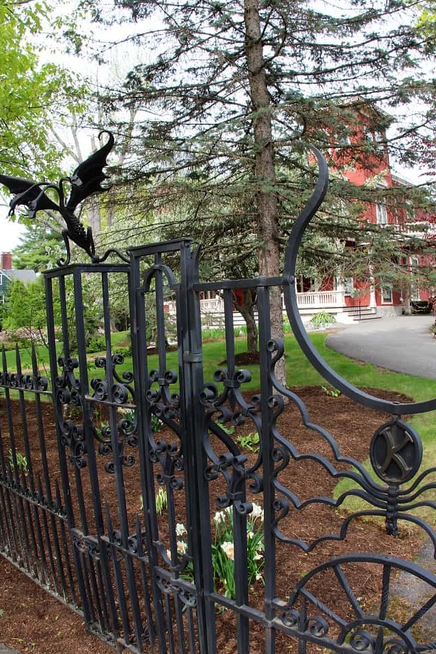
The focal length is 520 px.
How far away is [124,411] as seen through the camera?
708cm

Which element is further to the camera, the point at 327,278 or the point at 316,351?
the point at 327,278

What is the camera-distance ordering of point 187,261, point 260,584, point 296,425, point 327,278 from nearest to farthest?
point 187,261
point 260,584
point 296,425
point 327,278

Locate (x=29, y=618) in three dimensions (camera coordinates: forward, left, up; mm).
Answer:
(3047, 1128, -1751)

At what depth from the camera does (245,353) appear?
38.7 ft

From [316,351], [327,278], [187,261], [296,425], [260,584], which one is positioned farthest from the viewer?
[327,278]

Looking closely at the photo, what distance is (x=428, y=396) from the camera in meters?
7.57

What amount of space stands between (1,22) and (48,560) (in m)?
6.27

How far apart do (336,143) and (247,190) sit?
1462mm

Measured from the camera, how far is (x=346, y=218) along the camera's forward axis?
6771mm

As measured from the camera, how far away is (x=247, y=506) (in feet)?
6.19

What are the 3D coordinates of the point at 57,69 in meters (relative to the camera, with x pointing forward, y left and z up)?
(7.57, 2.31, 3.71)

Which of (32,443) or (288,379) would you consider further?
(288,379)

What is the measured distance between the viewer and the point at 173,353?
14247 mm

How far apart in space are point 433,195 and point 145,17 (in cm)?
457

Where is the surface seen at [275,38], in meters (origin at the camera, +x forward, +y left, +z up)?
(6.93, -0.76, 3.82)

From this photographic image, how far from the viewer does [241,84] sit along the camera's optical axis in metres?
7.18

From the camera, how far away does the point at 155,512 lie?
7.57 ft

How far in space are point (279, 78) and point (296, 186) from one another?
161 cm

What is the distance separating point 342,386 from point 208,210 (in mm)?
5814

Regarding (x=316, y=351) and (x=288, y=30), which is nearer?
(x=316, y=351)

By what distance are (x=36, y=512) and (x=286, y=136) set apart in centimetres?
529

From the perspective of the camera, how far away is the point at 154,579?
7.61 ft
